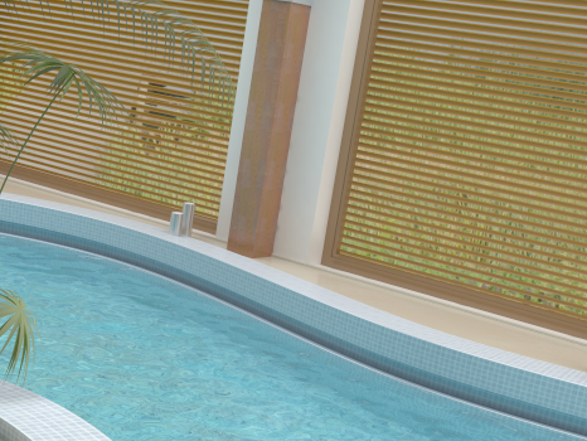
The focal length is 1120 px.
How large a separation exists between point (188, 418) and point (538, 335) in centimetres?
343

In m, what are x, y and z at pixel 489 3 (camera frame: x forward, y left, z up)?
(9.38, -1.59, 1.76)

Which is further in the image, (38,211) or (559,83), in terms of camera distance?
(38,211)

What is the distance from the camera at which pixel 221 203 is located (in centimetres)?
1041

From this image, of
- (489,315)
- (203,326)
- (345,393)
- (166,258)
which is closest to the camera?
(345,393)

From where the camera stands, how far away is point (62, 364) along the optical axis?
6799 mm

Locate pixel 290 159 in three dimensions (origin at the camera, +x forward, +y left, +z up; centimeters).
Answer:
(995, 3, 53)

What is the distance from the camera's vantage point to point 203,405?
21.2ft

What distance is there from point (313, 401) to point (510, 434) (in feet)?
4.05

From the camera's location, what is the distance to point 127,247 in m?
9.96

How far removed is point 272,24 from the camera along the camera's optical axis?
9640 mm

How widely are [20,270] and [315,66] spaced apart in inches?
120

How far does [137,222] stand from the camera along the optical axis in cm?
1029

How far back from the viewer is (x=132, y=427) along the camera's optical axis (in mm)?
5905

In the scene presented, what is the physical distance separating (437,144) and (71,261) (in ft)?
10.9

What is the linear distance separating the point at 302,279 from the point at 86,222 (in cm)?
222

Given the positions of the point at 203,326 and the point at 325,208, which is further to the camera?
the point at 325,208

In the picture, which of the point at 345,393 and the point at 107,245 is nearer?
the point at 345,393

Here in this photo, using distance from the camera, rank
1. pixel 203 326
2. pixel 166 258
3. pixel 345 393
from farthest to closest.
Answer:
pixel 166 258
pixel 203 326
pixel 345 393

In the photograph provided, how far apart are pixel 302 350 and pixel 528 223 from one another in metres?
2.37

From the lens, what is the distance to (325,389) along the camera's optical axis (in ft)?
23.5

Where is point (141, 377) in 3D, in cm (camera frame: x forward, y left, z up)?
(681, 94, -97)

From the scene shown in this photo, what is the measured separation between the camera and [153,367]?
7.05 m
